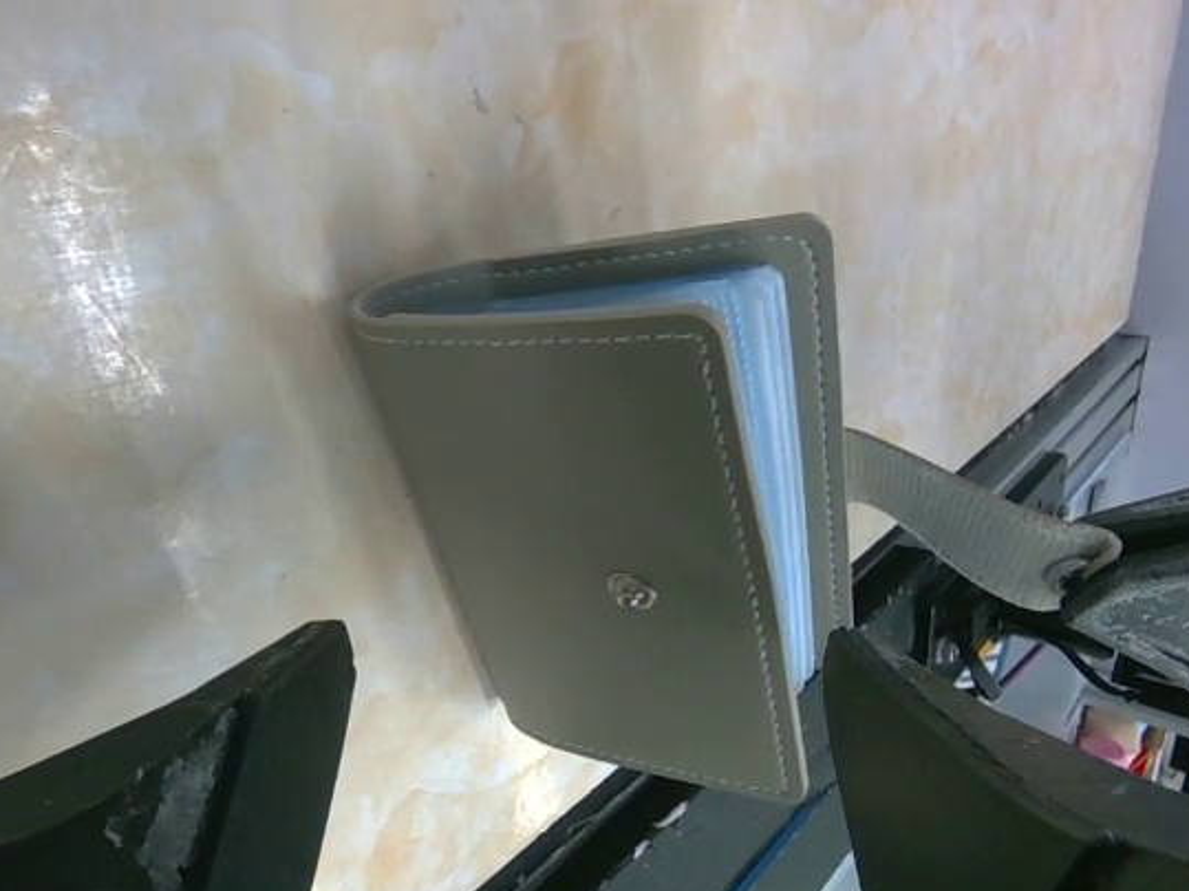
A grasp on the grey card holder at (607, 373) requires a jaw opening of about 8 cm.
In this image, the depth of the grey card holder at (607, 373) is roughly 14 cm.
